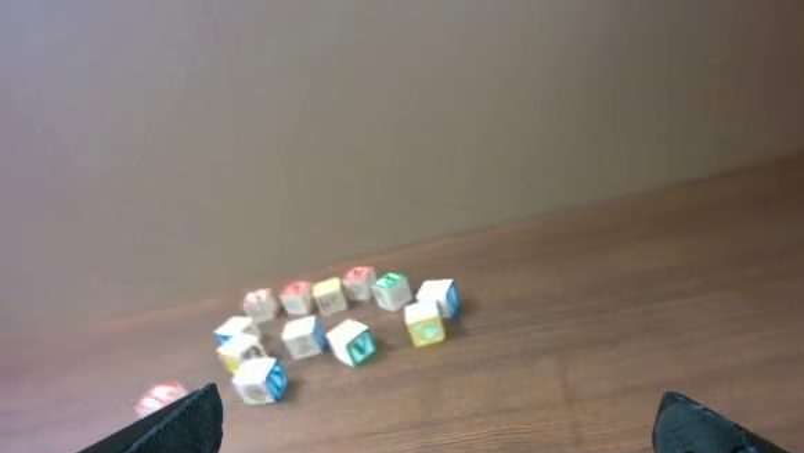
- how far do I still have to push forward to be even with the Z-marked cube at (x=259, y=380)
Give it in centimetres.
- around 24.2 cm
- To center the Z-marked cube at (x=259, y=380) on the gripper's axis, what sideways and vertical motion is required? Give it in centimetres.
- left 16.2 cm; down 20.2 cm
